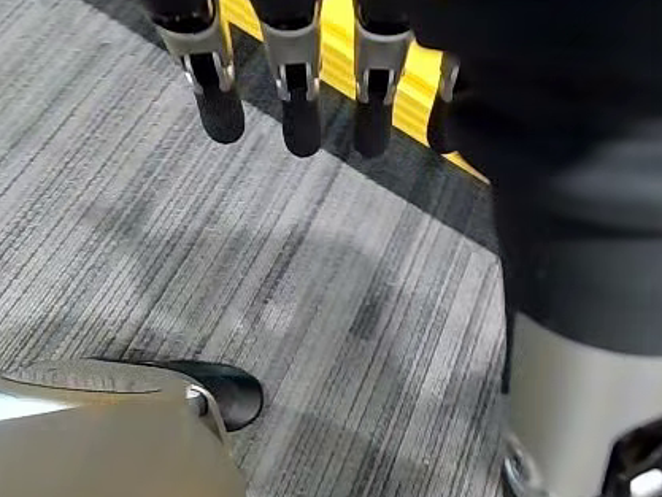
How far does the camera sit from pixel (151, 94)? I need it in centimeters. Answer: I'd say 62.0 cm.
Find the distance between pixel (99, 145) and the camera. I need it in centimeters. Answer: Depth: 58.9 cm.
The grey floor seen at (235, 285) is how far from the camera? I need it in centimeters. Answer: 54.3 cm or so.
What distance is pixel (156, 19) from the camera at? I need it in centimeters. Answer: It's 13.0 cm away.
